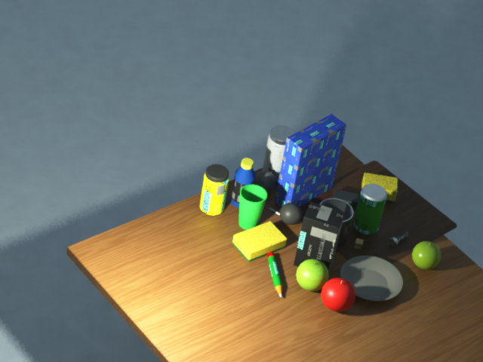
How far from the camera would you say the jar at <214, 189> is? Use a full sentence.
The camera is separated from the jar at <214, 189> by 3.68 m.
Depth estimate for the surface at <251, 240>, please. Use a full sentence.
Measured from the camera, the surface at <251, 240> is 3.65 m away.
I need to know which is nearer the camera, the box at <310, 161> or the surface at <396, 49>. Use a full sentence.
In the comparison between the box at <310, 161> and the surface at <396, 49>, the closer to the camera is the box at <310, 161>.
